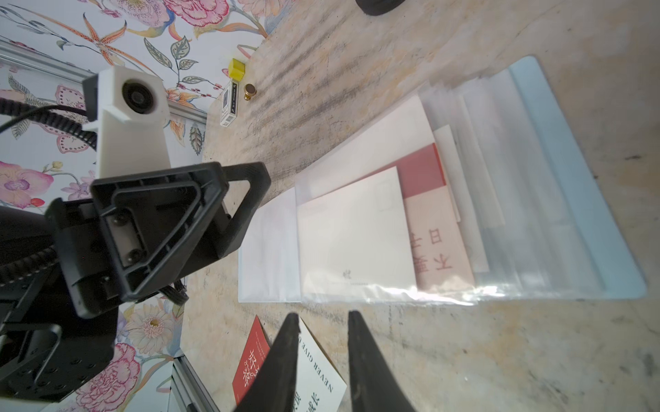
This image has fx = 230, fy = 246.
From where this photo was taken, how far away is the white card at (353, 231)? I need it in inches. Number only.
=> 8.4
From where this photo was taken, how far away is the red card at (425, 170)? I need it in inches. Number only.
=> 6.6
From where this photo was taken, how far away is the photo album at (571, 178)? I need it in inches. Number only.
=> 5.4
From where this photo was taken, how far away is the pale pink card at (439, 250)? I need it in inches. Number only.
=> 6.1
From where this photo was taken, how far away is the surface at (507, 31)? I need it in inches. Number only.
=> 6.8
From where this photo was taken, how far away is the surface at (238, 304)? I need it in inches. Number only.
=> 17.2
